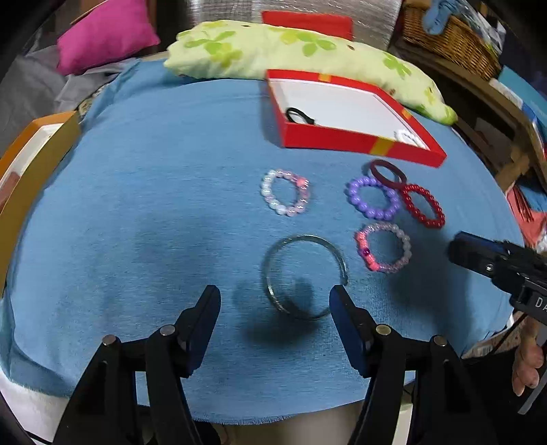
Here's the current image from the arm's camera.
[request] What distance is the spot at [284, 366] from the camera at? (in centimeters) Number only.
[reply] 12.0
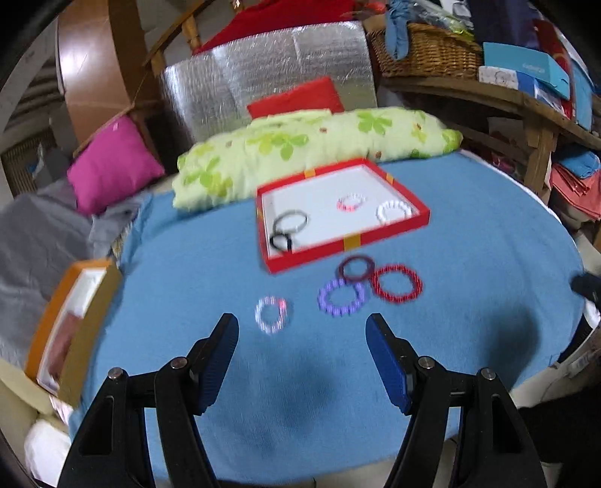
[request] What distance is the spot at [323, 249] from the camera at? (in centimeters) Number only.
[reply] 32.3
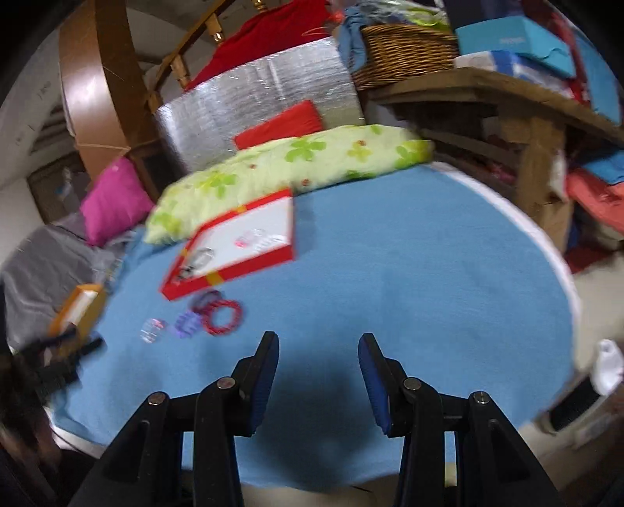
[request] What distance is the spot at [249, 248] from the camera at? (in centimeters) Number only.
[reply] 43.3
